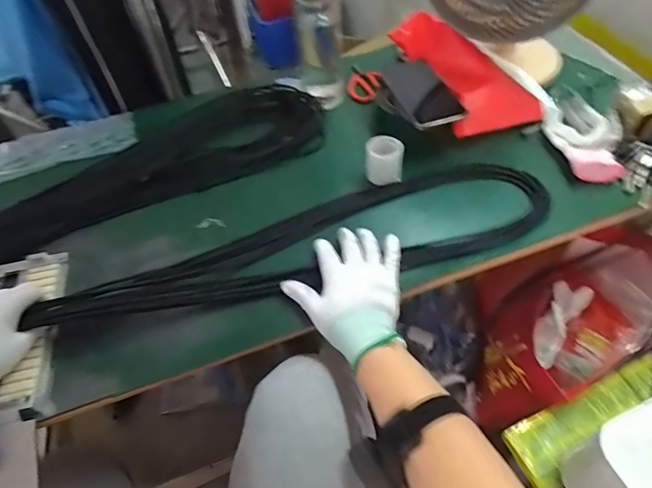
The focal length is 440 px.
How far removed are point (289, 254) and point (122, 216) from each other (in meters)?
0.261

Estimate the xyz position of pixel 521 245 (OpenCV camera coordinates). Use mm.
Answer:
(236, 2, 526)

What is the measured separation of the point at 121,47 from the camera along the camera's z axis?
3.054 ft

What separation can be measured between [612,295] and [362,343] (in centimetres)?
47.0

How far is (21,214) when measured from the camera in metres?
0.640

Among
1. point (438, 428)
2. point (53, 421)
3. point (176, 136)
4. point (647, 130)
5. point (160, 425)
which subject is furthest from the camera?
point (160, 425)

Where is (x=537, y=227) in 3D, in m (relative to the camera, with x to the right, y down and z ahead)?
(0.263, -0.021, 0.542)

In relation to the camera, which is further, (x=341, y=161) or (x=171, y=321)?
(x=341, y=161)

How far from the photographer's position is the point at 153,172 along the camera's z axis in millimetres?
639

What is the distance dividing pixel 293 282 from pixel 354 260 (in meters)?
0.074

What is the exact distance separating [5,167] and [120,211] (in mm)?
236

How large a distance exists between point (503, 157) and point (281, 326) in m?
0.387

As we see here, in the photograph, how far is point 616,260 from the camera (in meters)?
0.661

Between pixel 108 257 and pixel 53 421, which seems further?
pixel 108 257

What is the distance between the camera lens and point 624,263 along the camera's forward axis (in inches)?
25.85

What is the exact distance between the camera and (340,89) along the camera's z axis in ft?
2.349

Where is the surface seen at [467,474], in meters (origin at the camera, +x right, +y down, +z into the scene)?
(0.104, 0.169, 0.319)

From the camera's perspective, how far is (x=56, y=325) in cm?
49.6

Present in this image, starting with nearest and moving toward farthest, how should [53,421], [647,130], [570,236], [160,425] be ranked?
1. [53,421]
2. [570,236]
3. [647,130]
4. [160,425]

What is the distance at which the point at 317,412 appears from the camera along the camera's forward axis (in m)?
0.414

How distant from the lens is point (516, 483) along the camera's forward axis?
306mm

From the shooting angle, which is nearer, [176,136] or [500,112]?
[500,112]

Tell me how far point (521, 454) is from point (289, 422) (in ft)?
1.060
